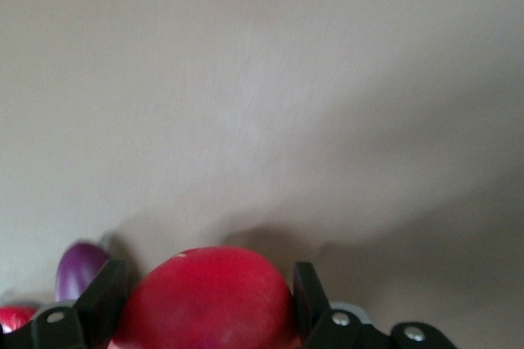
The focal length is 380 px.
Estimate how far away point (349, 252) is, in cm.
17.3
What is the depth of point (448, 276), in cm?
16.0
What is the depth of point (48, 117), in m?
0.229
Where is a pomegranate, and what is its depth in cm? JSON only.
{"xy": [206, 308], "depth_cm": 12.3}
